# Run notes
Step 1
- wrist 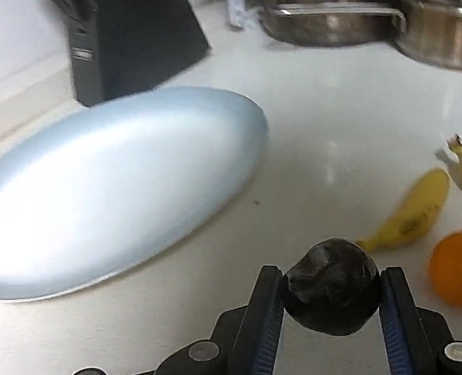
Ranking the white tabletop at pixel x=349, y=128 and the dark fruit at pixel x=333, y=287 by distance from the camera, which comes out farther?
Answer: The white tabletop
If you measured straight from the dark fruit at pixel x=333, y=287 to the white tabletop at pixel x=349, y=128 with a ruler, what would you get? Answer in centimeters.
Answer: 26.9 cm
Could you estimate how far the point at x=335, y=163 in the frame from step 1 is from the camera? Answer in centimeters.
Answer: 31.3 cm
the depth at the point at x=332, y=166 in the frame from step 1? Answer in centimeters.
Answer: 31.0 cm
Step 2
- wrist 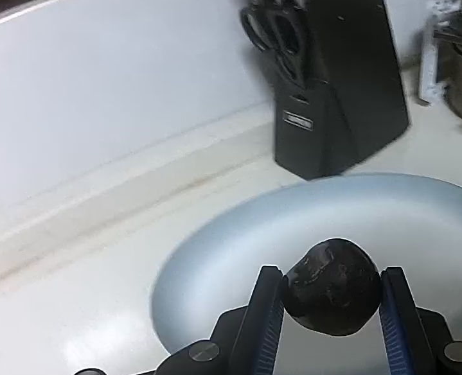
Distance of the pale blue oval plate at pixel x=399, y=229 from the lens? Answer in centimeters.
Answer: 34.1 cm
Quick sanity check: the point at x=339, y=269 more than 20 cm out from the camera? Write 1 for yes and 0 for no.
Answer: 0
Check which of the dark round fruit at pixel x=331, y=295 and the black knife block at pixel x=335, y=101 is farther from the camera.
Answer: The black knife block
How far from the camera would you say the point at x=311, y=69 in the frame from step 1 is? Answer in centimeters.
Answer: 45.2 cm
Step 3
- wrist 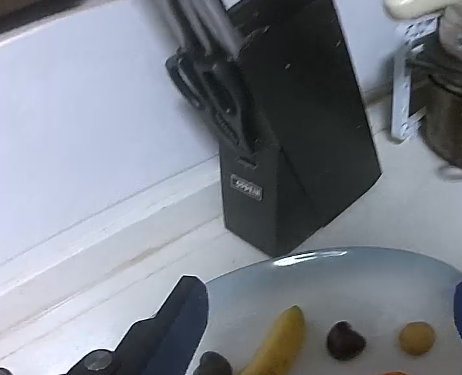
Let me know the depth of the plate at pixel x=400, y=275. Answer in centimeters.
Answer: 30.5 cm
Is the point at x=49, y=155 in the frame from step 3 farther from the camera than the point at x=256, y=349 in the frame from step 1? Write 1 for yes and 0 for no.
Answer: 1
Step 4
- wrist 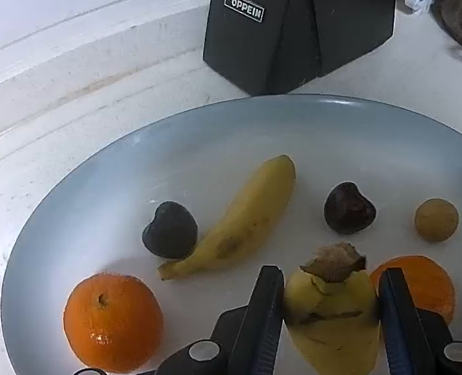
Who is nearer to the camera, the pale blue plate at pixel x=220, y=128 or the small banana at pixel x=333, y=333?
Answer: The small banana
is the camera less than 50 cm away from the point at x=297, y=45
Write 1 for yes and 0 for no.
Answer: 1
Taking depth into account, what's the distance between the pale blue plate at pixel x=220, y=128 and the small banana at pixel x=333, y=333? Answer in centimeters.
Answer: 18.1 cm
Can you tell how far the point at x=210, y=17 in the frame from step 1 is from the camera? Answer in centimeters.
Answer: 58.4 cm
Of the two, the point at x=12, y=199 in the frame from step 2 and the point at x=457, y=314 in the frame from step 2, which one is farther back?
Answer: The point at x=12, y=199 in the frame from step 2
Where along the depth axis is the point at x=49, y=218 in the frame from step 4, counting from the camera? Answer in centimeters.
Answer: 21.2 cm
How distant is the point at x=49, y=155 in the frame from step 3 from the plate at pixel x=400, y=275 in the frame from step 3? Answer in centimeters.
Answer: 32.4 cm
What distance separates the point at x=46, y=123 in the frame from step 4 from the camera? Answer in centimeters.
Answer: 29.6 cm
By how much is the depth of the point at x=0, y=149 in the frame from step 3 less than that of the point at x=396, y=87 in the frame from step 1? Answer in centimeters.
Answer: 9.5 cm
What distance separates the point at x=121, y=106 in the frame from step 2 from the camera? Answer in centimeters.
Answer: 40.4 cm
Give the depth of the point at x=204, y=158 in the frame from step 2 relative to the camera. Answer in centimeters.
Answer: 46.4 cm
